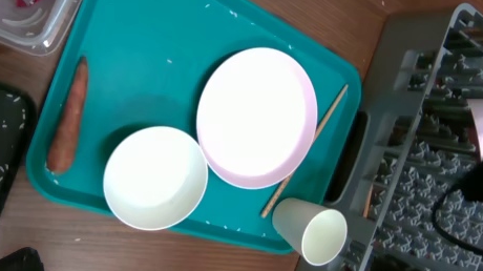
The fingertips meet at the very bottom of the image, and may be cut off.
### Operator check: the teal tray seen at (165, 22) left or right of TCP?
left

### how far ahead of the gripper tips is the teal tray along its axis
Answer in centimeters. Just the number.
35.2

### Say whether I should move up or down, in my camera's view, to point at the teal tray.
up

